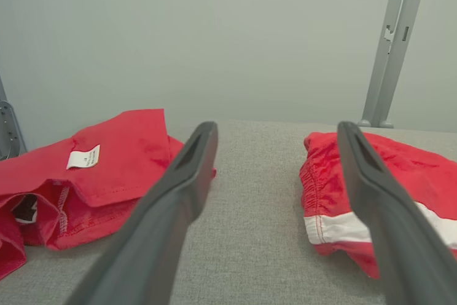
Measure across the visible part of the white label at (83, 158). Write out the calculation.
Physical size ≈ 3.0 cm
Opposite edges: (67, 162), (98, 155)
Size in the image = sqrt((98 - 67)^2 + (162 - 155)^2) = 32 px
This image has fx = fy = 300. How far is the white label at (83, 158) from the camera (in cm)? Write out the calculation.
Depth = focal length * physical size / size in the image = 300 * 3.0 / 32 = 28.1 cm
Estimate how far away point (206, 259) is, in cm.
26.1
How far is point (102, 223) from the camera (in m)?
0.258
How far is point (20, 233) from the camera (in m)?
0.257
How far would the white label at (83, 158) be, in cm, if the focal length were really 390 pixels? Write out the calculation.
Depth = focal length * physical size / size in the image = 390 * 3.0 / 32 = 36.6 cm
